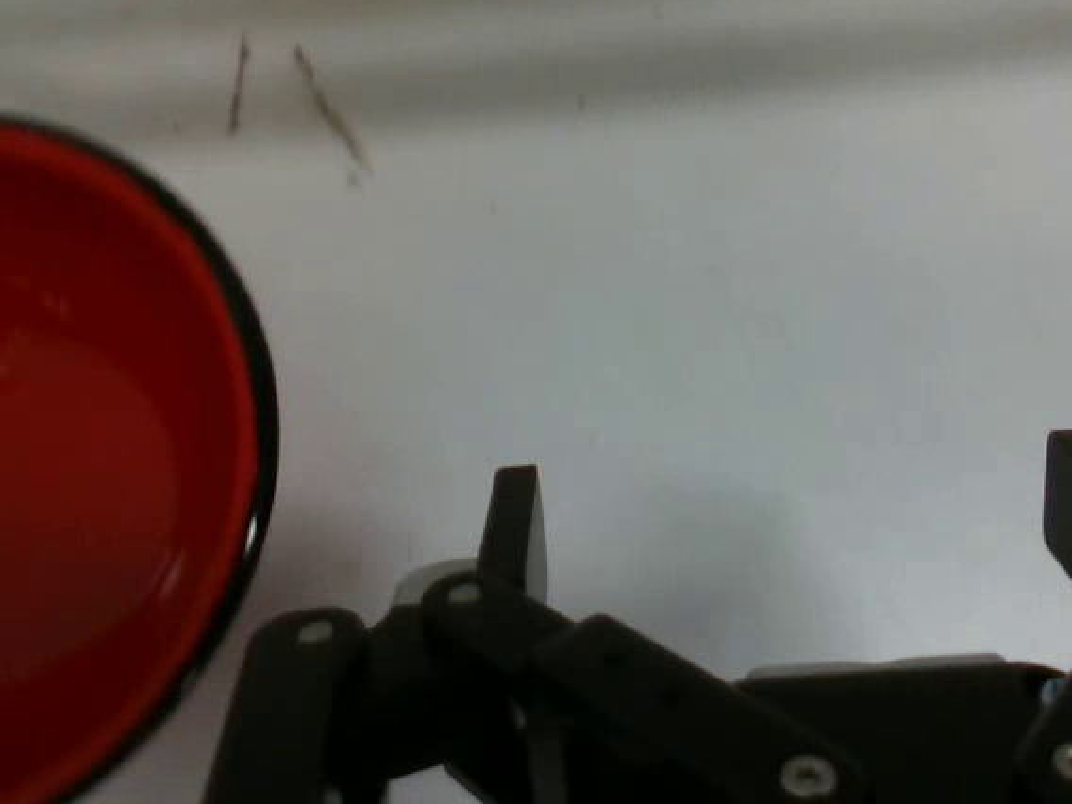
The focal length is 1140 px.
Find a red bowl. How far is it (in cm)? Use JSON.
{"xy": [104, 465], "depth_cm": 25.9}
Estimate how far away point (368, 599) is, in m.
0.26
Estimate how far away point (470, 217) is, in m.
0.29
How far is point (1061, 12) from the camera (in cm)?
31.9
